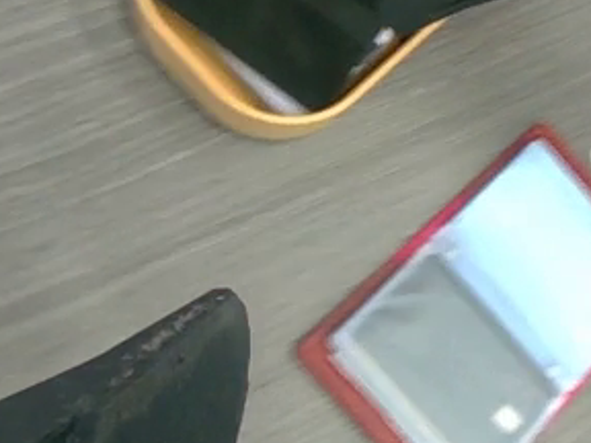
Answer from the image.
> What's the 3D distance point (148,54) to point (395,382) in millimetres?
about 167 mm
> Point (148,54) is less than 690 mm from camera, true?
yes
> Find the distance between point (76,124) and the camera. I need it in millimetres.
about 368 mm
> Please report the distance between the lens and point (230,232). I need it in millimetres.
about 375 mm
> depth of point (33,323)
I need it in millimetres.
about 357 mm
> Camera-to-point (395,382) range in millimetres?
about 367 mm
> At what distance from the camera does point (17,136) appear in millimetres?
about 363 mm
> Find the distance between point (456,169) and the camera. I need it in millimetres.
about 398 mm
